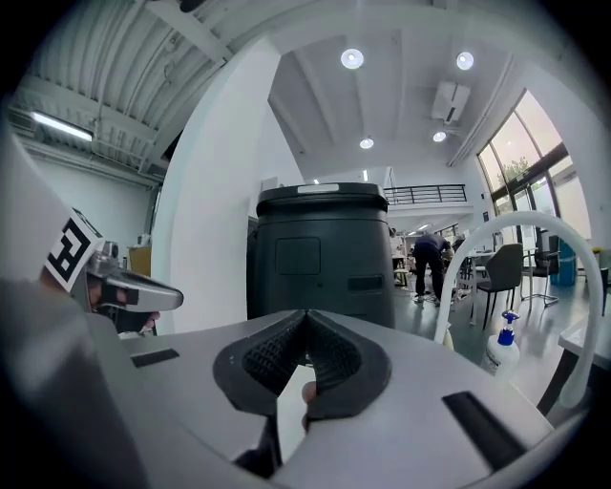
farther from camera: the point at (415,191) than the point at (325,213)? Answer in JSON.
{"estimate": true}
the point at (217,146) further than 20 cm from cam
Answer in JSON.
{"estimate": true}
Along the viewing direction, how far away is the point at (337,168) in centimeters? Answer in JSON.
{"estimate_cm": 645.7}
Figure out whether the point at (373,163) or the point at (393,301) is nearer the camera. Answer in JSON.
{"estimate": "point at (393,301)"}
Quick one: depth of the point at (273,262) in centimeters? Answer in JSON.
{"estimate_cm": 49.9}
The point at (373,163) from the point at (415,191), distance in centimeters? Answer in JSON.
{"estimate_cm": 226.2}
